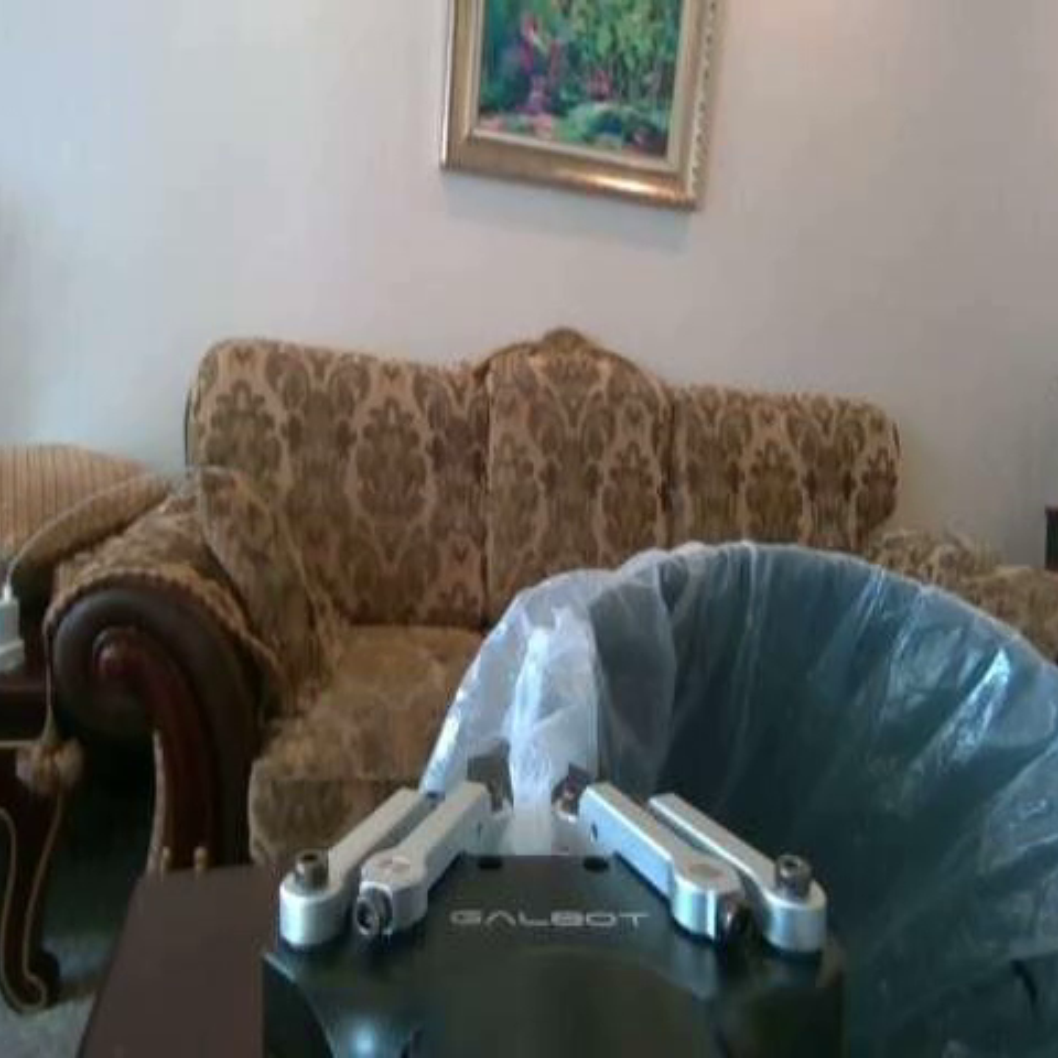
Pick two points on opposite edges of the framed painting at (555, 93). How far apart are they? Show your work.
Actual span ~ 79.6 cm
Edge pixels: (448, 86), (706, 105)
Span in the image = sqrt((706 - 448)**2 + (105 - 86)**2) = 259 px
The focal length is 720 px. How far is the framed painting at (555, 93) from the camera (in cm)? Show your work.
Distance from the camera = focal length * actual span / span in the image = 720 * 79.6 / 259 = 221.3 cm
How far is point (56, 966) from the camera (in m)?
1.35
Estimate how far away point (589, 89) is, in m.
2.13
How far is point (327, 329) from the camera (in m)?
2.07
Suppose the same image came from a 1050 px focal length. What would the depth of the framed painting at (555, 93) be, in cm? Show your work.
Distance from the camera = focal length * actual span / span in the image = 1050 * 79.6 / 259 = 322.7 cm
